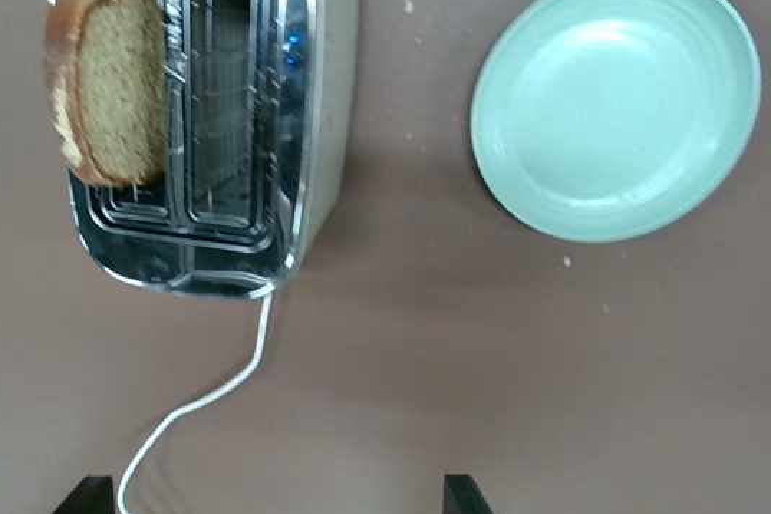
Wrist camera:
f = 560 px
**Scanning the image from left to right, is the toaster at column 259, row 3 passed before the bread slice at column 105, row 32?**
no

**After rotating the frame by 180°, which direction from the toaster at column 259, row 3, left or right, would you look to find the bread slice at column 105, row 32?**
right

